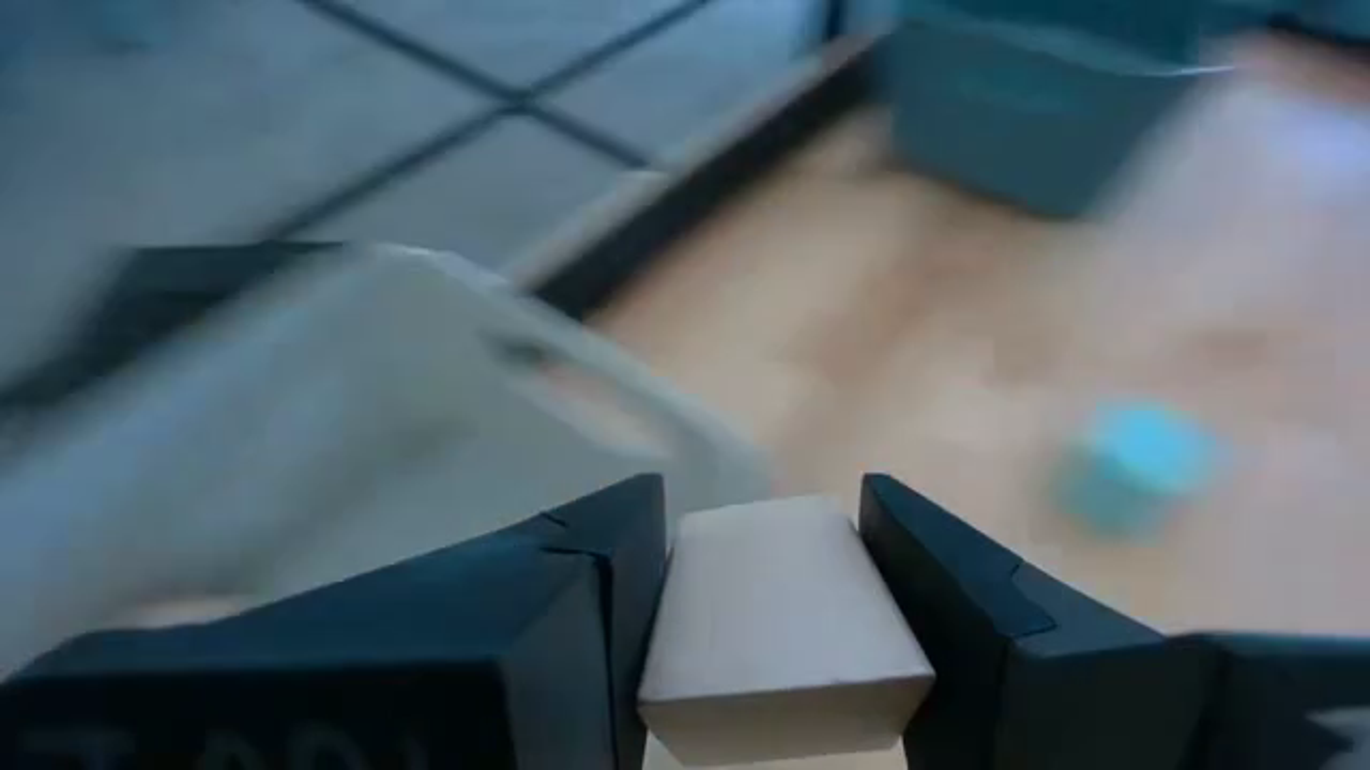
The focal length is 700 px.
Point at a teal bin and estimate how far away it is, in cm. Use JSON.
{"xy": [1034, 84], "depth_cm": 27.7}
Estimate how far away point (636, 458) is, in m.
0.19
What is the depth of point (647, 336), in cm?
27.7
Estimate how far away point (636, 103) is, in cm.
190.7
